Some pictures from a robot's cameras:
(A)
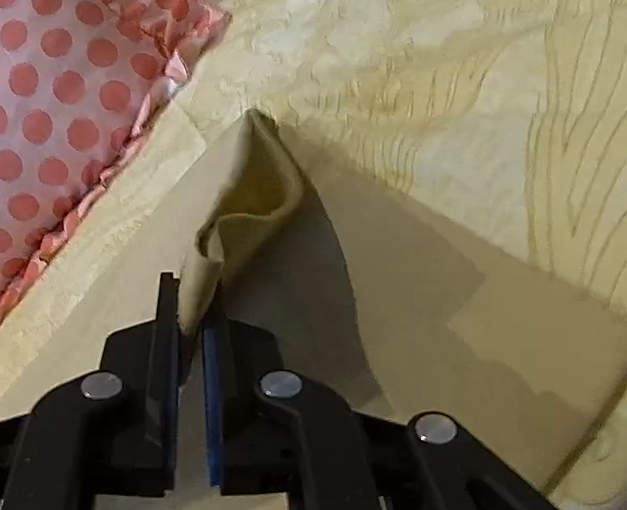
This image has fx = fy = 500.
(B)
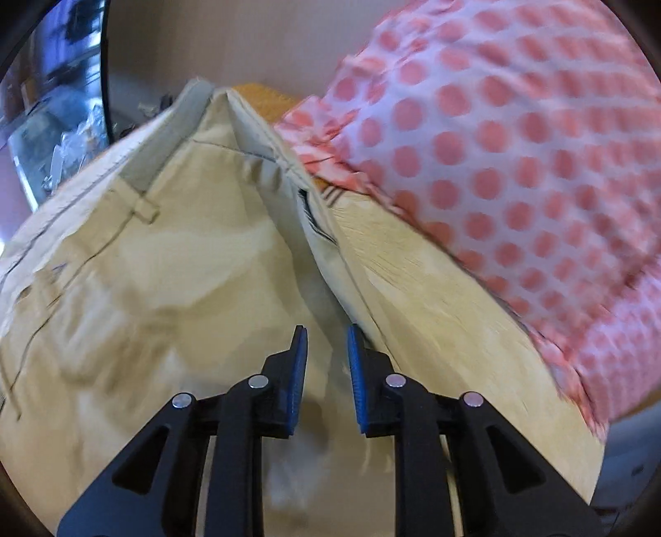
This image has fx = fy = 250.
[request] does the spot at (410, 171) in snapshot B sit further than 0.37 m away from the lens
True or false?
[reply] False.
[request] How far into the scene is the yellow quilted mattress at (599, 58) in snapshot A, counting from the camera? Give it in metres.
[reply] 0.128 m or so.
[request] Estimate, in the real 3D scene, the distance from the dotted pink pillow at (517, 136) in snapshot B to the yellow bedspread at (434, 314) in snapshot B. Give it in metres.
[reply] I get 0.173 m.
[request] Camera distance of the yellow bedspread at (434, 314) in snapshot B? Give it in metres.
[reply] I'd estimate 0.203 m.
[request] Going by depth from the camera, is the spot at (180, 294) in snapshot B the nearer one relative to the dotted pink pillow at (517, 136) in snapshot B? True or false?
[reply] True.
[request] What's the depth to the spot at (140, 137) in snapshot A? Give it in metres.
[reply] Approximately 0.389 m.
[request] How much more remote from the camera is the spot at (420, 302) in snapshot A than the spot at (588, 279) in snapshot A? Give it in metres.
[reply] The spot at (420, 302) in snapshot A sits 0.031 m further back.
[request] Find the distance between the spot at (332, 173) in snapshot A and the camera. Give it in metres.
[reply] 0.192 m, roughly.
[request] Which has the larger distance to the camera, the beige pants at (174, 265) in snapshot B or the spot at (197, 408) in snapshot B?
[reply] The beige pants at (174, 265) in snapshot B is the more distant one.
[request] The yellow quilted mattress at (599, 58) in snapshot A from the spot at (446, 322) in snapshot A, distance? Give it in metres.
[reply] 0.092 m
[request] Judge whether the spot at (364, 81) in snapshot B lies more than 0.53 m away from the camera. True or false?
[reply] False.
